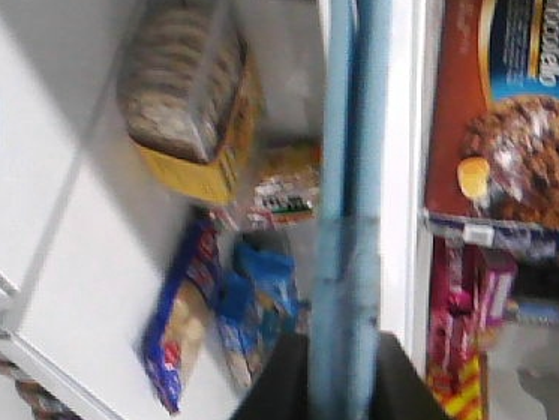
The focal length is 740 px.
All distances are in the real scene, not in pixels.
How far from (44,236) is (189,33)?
0.23 metres

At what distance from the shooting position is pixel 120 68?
698 mm

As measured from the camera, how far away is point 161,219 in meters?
0.83

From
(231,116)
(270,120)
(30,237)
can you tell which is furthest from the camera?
(270,120)

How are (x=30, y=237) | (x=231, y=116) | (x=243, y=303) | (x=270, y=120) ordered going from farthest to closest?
(x=243, y=303) → (x=270, y=120) → (x=231, y=116) → (x=30, y=237)

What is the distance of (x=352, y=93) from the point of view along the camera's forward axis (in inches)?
4.04

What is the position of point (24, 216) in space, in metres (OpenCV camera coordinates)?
(-0.192, 0.005, 0.583)

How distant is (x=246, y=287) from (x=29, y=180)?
0.53 metres

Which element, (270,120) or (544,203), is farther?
(270,120)

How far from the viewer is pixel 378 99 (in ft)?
0.34

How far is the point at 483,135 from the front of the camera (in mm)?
404

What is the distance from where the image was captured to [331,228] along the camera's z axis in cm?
10.4

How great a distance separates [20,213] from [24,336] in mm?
96

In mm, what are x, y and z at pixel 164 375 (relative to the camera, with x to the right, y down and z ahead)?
(-123, 178, 814)

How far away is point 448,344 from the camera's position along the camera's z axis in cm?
69.5

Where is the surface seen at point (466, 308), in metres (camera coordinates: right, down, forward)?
(0.170, 0.090, 0.664)

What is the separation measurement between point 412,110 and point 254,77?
52.5cm

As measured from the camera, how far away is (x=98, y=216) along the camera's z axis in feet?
2.24

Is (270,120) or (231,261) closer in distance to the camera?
(270,120)

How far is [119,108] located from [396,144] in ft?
1.52

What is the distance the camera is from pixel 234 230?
1.08 metres

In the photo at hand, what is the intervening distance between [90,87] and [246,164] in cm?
19.6
